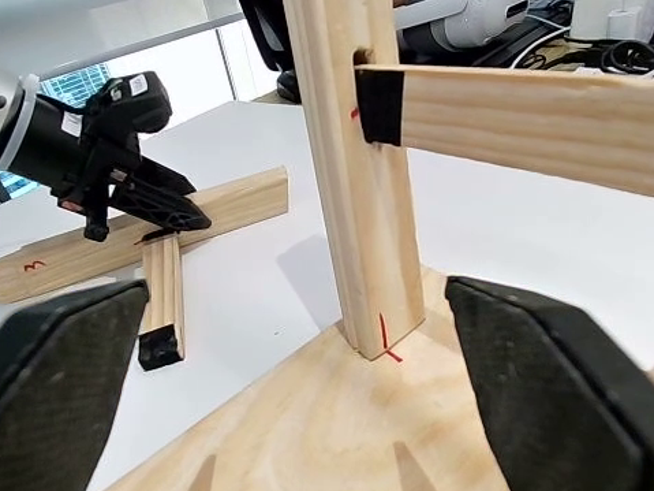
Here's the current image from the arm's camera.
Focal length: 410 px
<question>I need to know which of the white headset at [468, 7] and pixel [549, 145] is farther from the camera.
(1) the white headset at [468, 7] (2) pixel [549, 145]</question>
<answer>(1)</answer>
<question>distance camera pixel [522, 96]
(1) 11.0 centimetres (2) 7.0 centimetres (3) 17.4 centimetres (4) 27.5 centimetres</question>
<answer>(1)</answer>
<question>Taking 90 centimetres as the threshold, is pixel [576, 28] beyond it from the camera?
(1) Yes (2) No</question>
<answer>(2)</answer>
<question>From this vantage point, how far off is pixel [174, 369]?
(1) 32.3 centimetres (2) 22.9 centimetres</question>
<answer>(2)</answer>
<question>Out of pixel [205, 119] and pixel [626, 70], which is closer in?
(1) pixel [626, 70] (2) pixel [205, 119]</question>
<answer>(1)</answer>
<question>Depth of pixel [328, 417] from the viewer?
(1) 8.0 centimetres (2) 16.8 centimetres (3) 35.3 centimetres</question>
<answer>(2)</answer>
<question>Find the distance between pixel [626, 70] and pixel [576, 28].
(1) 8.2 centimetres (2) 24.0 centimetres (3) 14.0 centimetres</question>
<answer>(3)</answer>
